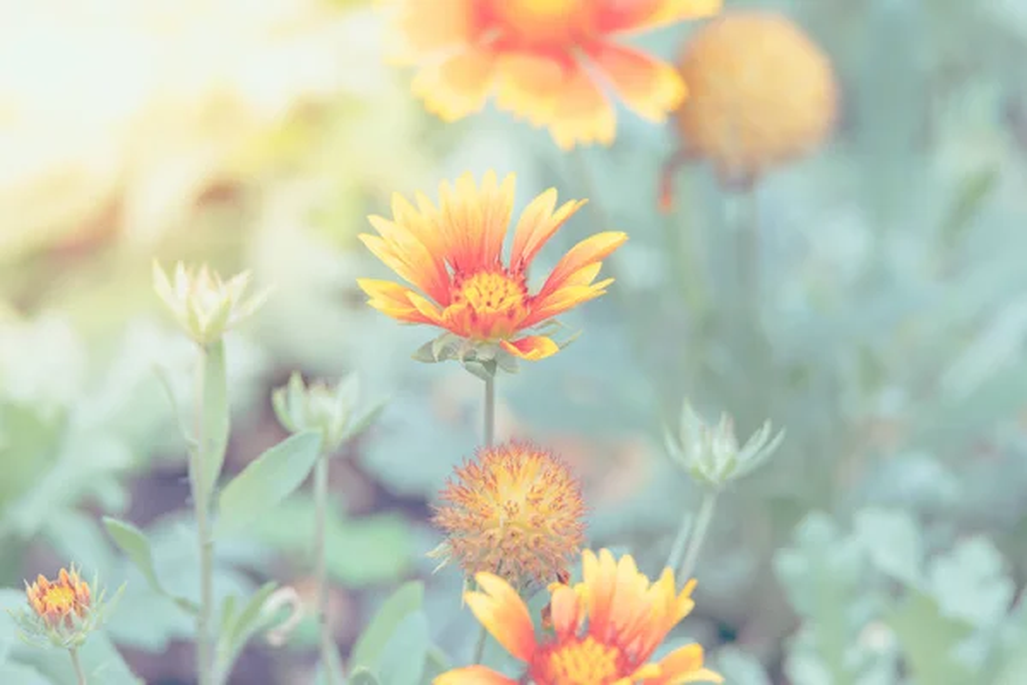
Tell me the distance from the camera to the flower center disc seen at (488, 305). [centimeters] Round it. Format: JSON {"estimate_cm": 45}
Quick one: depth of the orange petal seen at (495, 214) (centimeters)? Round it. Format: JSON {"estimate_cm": 47}
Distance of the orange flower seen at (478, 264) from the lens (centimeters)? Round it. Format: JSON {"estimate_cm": 47}
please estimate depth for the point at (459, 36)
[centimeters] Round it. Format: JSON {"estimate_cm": 63}
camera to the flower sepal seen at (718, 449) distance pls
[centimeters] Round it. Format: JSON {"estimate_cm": 47}
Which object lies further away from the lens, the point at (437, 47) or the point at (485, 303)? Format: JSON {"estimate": "point at (437, 47)"}
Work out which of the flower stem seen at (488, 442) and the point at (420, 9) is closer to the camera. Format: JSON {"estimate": "flower stem seen at (488, 442)"}
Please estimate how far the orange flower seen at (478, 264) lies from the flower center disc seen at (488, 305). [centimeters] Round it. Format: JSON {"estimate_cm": 2}
